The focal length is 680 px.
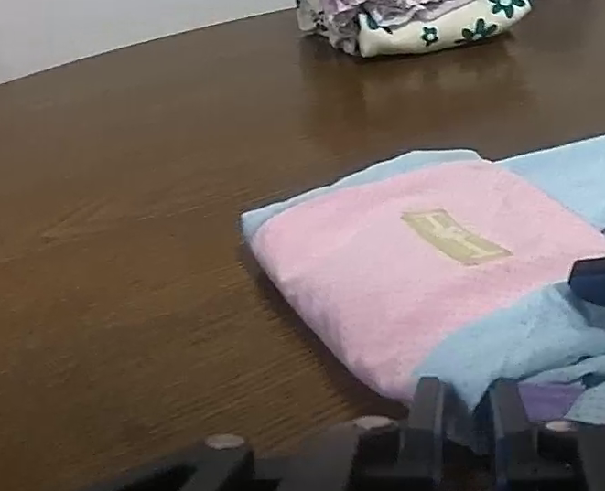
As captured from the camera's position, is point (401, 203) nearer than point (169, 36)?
Yes

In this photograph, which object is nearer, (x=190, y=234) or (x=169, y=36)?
(x=190, y=234)

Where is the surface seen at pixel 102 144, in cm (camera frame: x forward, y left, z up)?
(42.8, 13.2, 6.4)

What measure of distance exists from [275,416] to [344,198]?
0.095 meters

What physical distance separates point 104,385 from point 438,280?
4.90 inches

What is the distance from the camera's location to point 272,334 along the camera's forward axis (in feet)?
0.816

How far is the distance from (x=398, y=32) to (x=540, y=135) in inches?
6.68

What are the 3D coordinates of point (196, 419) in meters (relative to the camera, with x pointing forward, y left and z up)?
(0.216, 0.036, -0.056)

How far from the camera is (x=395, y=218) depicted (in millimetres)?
254

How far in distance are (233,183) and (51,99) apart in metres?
0.260

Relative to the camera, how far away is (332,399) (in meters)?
0.217

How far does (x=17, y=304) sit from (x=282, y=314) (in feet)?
0.410

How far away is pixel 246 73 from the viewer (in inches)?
20.22

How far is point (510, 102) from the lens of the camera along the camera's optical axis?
16.10 inches

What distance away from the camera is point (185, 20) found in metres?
0.674

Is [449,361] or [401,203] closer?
[449,361]

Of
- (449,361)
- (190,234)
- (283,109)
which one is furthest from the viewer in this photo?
(283,109)

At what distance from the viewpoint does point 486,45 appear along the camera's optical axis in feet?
1.695

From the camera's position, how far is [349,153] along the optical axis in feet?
1.219

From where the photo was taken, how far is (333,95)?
453 millimetres

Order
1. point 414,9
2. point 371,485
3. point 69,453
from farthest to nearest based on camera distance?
point 414,9
point 69,453
point 371,485

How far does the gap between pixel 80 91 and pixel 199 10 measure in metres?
0.198

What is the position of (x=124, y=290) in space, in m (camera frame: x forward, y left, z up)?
(0.285, 0.077, -0.019)
